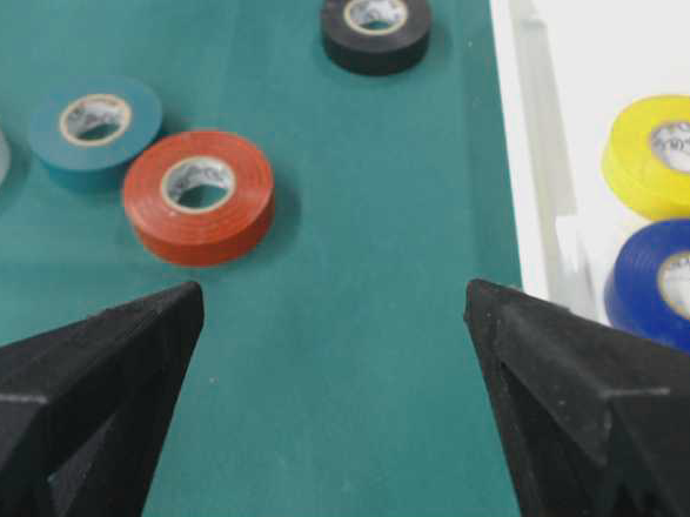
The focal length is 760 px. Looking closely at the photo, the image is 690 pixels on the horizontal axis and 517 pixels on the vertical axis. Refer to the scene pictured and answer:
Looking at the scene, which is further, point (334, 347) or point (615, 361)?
point (334, 347)

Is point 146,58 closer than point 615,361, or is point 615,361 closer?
point 615,361

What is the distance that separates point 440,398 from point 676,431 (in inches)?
9.88

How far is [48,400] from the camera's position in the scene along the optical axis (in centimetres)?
9.2

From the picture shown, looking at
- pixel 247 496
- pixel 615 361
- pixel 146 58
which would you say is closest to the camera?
pixel 615 361

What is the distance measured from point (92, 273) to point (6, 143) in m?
0.100

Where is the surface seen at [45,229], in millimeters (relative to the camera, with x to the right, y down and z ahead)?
(-149, -14, 379)

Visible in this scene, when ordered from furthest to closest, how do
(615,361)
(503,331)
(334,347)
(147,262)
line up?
(147,262) → (334,347) → (503,331) → (615,361)

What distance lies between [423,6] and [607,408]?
39.9 centimetres

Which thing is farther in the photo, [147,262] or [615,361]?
[147,262]

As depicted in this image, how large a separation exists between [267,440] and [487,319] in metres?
0.200

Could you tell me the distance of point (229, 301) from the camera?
0.355 metres

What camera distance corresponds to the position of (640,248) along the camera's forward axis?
0.343 meters

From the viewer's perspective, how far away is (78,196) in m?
0.391

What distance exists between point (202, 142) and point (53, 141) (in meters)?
0.077

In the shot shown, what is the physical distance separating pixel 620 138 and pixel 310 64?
178 mm

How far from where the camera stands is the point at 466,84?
437 mm

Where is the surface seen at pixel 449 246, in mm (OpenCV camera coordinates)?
(51, -6, 373)

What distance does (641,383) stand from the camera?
0.090 meters

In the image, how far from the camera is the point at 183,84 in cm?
43.7

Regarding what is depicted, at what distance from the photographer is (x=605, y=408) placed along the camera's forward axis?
0.283ft

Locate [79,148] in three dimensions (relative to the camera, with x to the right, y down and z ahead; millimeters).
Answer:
(-135, -56, 389)

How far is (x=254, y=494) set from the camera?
0.303 m
